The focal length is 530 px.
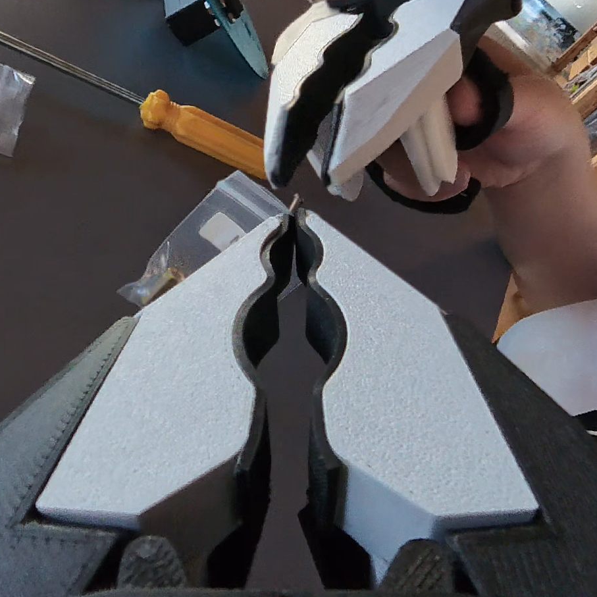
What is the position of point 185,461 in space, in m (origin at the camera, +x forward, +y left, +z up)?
(0.072, 0.015, -0.021)

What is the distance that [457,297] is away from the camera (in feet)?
1.012

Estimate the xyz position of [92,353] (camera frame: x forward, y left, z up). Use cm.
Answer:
(8.9, 3.4, -0.8)

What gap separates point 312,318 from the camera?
108mm

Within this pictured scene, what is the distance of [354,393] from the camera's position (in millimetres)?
81

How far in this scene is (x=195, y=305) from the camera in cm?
9.9

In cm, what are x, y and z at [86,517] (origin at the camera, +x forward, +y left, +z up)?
(6.6, 2.6, -2.6)

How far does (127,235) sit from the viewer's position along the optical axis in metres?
0.197

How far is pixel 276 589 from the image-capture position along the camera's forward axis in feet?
0.521

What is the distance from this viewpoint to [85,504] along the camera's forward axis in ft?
0.221

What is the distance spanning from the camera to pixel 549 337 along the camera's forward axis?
0.289 meters

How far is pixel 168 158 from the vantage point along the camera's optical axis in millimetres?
234
